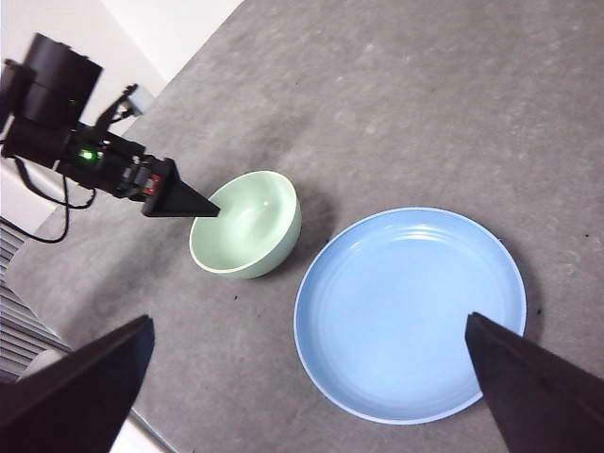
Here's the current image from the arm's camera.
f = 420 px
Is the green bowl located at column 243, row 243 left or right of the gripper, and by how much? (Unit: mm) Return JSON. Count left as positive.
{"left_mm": 78}
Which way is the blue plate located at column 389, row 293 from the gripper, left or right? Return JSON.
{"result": "right"}
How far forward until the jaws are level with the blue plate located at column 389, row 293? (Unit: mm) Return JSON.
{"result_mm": 245}
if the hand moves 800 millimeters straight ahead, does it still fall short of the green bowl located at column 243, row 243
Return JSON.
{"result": false}
